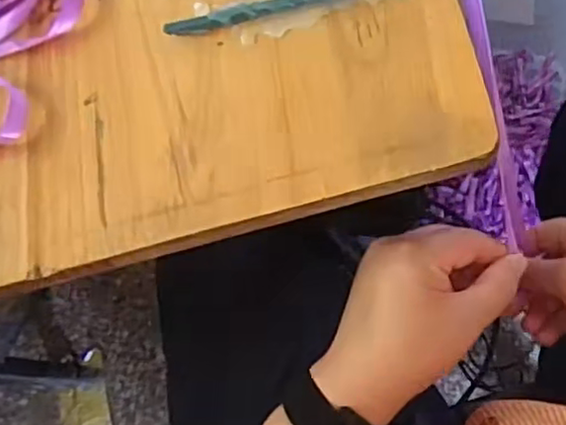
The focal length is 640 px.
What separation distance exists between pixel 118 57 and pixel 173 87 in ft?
0.135

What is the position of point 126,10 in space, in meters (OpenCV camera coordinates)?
(-0.086, -0.117, 0.388)

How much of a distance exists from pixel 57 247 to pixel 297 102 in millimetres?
137

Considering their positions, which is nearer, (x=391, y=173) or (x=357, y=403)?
(x=391, y=173)

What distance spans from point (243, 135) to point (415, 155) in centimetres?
9.0

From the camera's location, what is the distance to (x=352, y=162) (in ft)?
1.037

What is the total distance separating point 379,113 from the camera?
1.050 feet

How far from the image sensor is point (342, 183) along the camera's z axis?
31.5cm

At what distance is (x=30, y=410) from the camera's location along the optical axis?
3.823 feet

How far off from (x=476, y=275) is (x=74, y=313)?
0.922m

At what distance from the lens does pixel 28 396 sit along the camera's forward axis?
1171 mm

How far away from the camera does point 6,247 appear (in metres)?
0.360

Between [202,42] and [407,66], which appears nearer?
[407,66]

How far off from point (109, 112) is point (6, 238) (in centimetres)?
7.9

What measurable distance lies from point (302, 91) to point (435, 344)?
0.502ft

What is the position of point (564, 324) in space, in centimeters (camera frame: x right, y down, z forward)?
(20.1, 8.1, 43.8)

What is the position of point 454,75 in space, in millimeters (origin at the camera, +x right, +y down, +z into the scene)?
(88, -70, 316)

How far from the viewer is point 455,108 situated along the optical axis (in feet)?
1.017

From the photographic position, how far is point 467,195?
919 mm

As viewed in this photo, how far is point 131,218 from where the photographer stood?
343 millimetres
